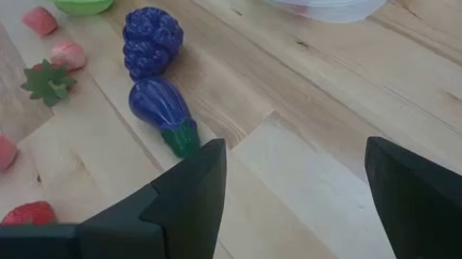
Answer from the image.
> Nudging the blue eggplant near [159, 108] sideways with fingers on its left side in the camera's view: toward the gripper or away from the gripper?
Toward the gripper.
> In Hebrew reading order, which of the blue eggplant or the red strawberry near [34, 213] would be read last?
The red strawberry.
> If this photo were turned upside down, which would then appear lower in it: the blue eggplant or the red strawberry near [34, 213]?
The blue eggplant.
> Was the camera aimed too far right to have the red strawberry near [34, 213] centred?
Yes.
